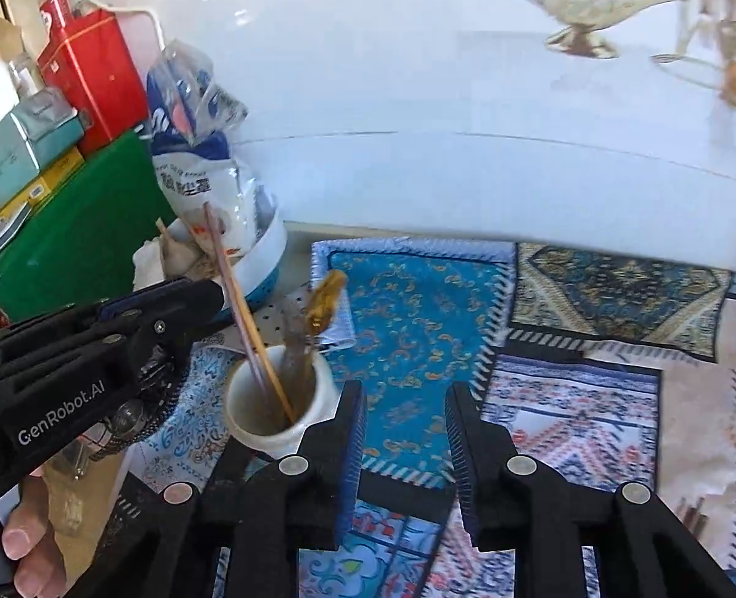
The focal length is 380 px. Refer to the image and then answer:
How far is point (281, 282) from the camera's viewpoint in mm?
482

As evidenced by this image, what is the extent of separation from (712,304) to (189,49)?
1.973 ft

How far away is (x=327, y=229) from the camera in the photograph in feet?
1.56

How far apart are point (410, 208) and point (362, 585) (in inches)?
14.53

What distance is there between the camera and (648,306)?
322mm

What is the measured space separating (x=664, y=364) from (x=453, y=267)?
25.3cm

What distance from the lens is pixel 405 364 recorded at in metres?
0.37

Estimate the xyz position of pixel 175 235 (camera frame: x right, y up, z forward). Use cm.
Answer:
(-27.1, 8.7, 48.1)

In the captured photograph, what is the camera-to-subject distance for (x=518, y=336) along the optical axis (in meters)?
0.36

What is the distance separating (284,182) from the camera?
45.3 centimetres

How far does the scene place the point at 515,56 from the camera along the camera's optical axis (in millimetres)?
233

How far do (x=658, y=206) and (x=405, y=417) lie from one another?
30.6 centimetres

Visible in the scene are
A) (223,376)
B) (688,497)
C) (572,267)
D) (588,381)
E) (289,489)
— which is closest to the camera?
(289,489)

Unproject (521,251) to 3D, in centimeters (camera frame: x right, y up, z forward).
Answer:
(15.3, 4.8, 35.6)

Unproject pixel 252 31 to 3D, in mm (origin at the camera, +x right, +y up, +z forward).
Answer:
(-121, 264, 298)

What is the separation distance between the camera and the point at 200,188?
34.3cm

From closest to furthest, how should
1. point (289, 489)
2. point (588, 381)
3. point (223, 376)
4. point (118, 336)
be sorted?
point (289, 489)
point (118, 336)
point (588, 381)
point (223, 376)

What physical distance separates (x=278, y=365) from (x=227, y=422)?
0.07 m

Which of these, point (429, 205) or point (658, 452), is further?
point (429, 205)

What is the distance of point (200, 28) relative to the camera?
0.31 meters

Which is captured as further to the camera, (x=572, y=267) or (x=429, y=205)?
(x=429, y=205)

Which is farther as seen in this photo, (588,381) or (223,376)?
(223,376)

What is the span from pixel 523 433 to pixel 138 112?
23.74 inches
